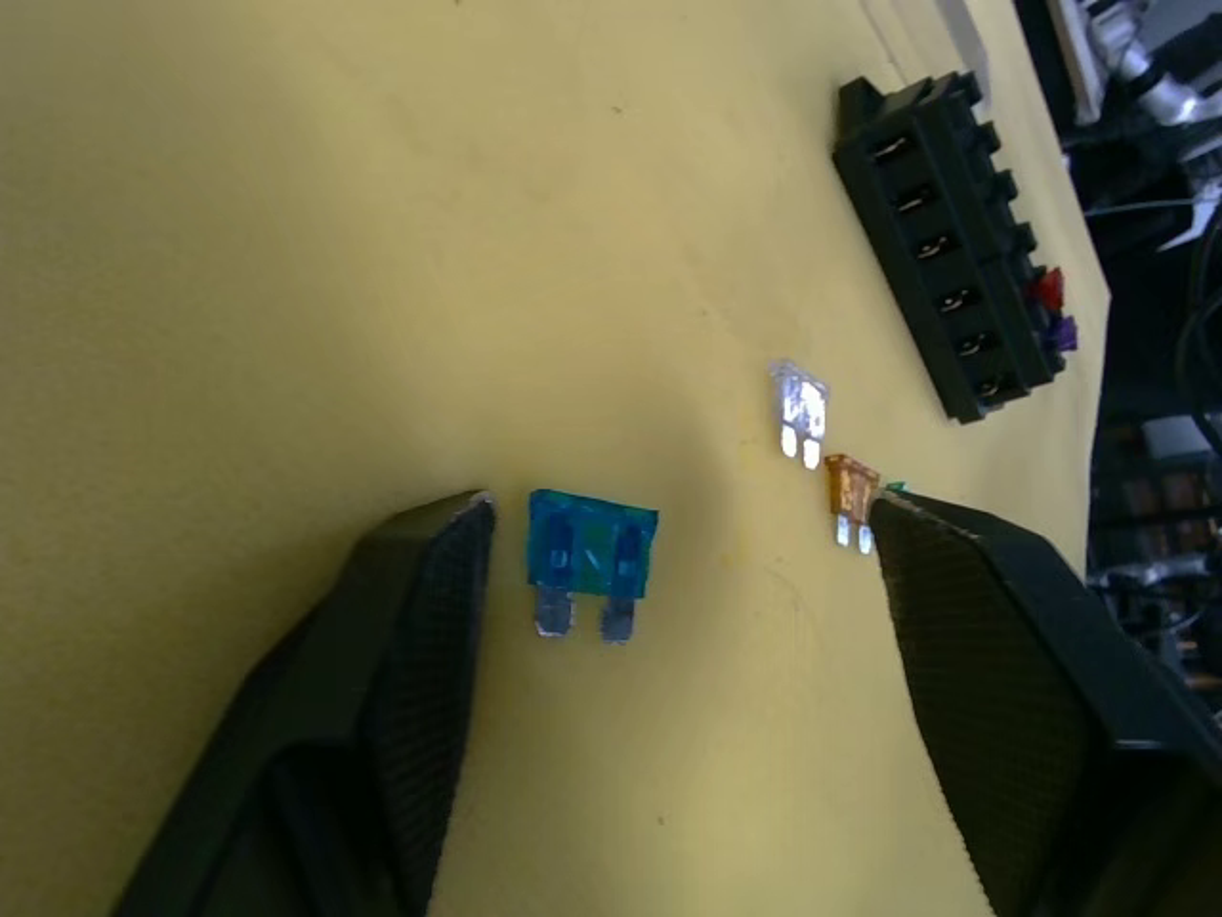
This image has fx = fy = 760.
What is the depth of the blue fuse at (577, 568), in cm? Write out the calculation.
Physical size ≈ 1.7 cm
Edge pixels: (527, 559), (646, 581)
Size in pixels = √((646 − 527)² + (581 − 559)²) = 121 px
Depth = focal length × physical size / size in pixels = 760 × 1.7 / 121 = 10.7 cm
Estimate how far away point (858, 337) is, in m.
0.194
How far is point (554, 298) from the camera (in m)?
0.111
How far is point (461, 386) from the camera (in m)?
0.096
